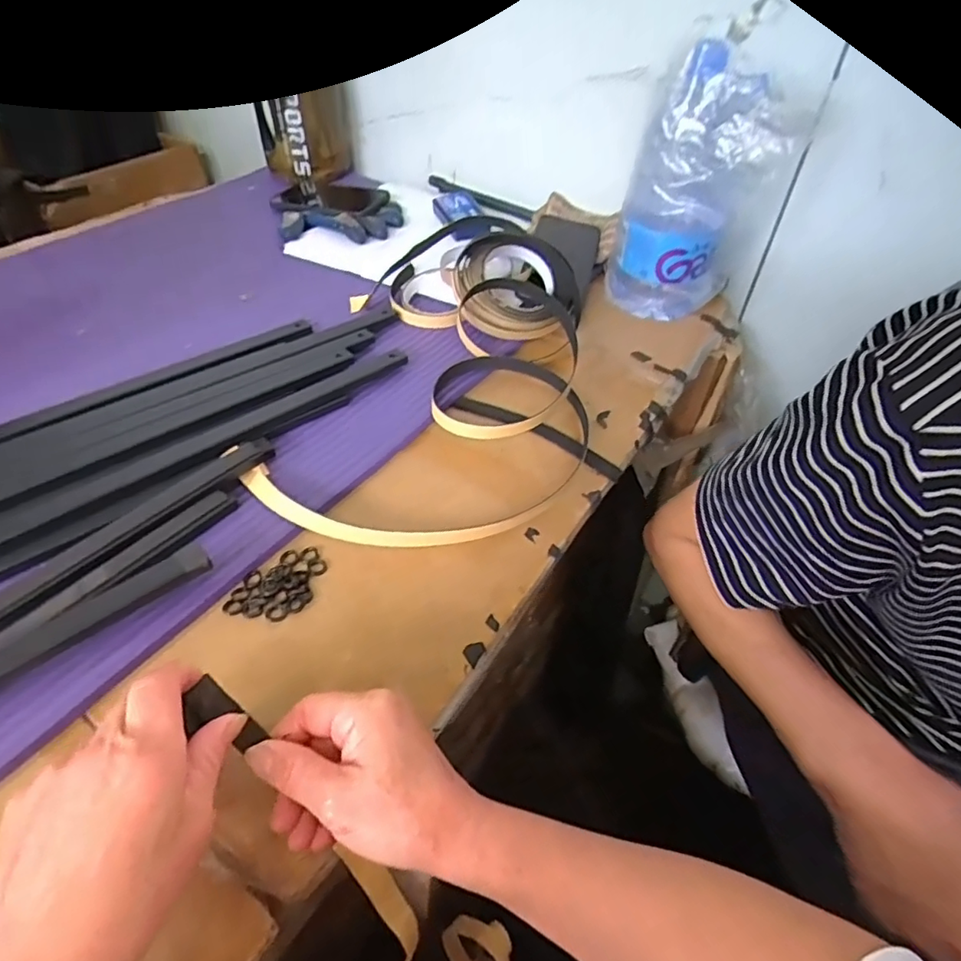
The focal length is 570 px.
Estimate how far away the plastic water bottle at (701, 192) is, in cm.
59.9
